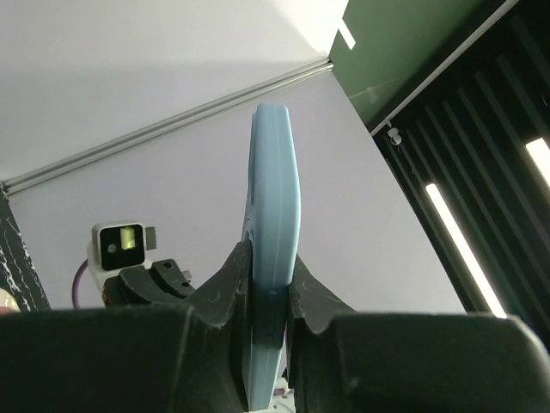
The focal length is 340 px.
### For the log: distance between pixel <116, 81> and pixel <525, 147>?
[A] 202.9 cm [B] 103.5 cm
[A]

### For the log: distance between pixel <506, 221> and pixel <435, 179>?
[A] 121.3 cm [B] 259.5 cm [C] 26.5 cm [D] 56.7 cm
[D]

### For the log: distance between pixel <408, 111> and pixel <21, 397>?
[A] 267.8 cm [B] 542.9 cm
[A]

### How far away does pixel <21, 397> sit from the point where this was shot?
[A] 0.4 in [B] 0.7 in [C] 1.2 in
[C]

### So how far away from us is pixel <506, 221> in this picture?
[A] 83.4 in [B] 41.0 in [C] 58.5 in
[A]

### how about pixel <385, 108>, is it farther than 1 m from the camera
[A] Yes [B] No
[A]

